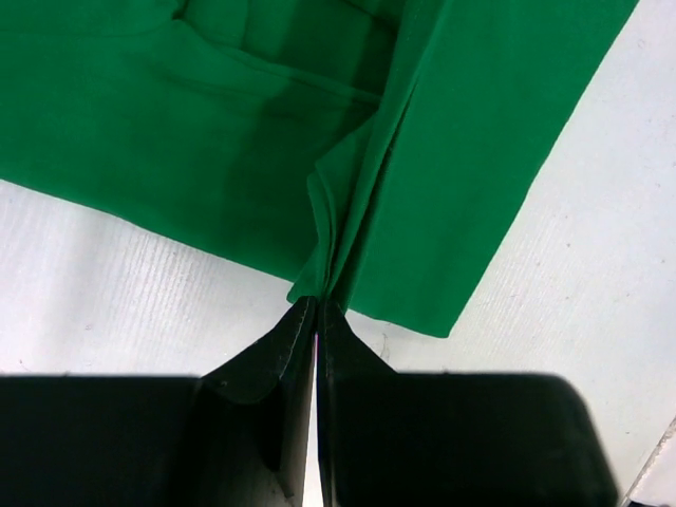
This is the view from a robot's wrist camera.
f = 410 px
Question: Does the camera see pixel <63, 463> at a greater distance than pixel <189, 348>? Format: JSON
Answer: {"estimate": false}

Question: In this picture, how far from the camera is pixel <575, 56> in inches? Format: JSON
Answer: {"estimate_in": 9.1}

Question: Pixel <619, 56>: less than 6.1 in from camera? Format: JSON
Answer: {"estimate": false}

Question: What depth would a depth sensor at the camera report for pixel <540, 136> in inches? Format: JSON
Answer: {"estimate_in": 9.5}

Question: What's the distance from my viewpoint to pixel <546, 47> in inches? Format: JSON
Answer: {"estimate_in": 8.8}

Question: What's the distance to pixel <424, 144> from the camera position in inches? Format: JSON
Answer: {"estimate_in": 8.9}

